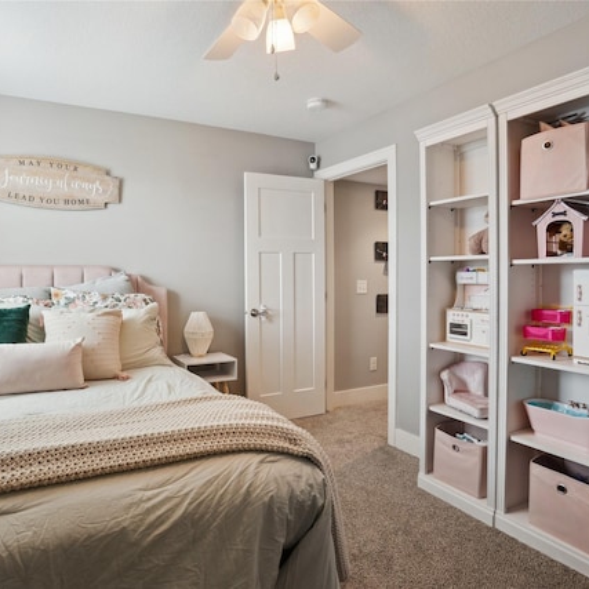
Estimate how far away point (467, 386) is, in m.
2.457
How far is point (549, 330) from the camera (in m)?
2.039
